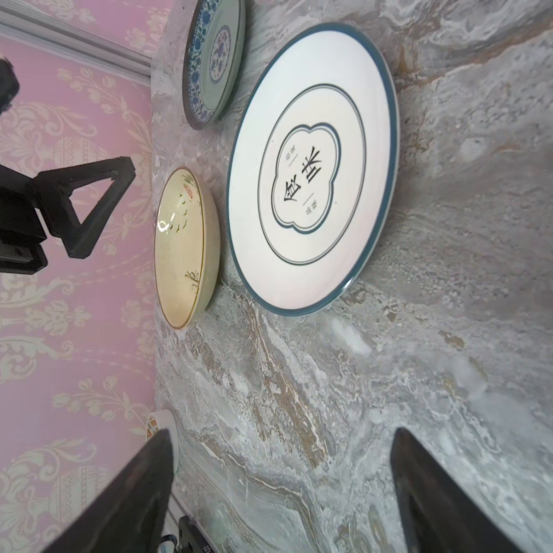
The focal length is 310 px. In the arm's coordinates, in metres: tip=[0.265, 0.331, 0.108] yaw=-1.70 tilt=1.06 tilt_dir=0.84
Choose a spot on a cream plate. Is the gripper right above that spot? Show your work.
Cream plate: at (186, 233)
Where the gripper would land: (444, 392)
Offset right in the image ≈ -0.333 m
Offset up in the image ≈ 0.115 m
Image right, in the arm's axes = (cos(yaw), sin(yaw)) = (cos(-1.70), sin(-1.70)) = (-0.129, -0.992)
Image up, in the arm's axes = (-sin(yaw), cos(yaw)) = (0.992, -0.129)
Move = offset right × image right + offset up × image up = -0.333 × (-0.129, -0.992) + 0.115 × (0.992, -0.129) = (0.157, 0.316) m
Goal = tip + move = (0.265, 0.331) + (0.157, 0.316) = (0.422, 0.647) m
Length of the move = √(0.157² + 0.316²) = 0.353 m
Lined up (within 0.02 m)? 0.353 ≥ 0.02, so no
